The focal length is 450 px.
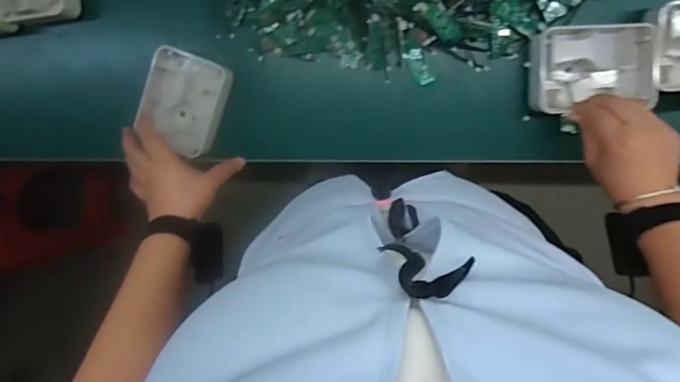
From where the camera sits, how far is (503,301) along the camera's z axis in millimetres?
227

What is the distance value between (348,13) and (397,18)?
61 millimetres

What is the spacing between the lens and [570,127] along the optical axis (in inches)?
20.73

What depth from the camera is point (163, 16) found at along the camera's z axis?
2.434ft

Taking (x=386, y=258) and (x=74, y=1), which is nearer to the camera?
(x=386, y=258)

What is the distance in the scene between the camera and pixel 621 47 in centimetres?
52.7

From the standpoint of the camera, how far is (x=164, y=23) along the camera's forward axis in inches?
29.37

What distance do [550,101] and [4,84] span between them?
835 mm

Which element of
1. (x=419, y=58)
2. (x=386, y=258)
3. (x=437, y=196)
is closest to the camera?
(x=386, y=258)

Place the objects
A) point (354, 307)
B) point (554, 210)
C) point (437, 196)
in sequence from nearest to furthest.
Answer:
point (354, 307)
point (437, 196)
point (554, 210)

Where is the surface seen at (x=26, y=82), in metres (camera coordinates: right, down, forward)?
(-0.535, -0.186, 0.741)

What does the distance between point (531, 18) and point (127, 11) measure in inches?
23.68

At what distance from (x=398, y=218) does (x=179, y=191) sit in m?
0.294

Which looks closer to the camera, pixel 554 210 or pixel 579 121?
pixel 579 121

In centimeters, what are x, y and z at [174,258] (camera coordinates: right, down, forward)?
(-17.5, 7.0, 47.7)

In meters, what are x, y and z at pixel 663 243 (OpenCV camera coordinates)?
(0.301, 0.047, 0.438)

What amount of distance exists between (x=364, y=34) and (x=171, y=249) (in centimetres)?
34.2

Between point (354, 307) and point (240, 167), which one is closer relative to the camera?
point (354, 307)

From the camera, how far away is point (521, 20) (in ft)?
1.763

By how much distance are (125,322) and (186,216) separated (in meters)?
0.122

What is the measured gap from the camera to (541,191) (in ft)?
3.380

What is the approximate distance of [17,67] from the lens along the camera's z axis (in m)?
0.701

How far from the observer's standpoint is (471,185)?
44.8 centimetres
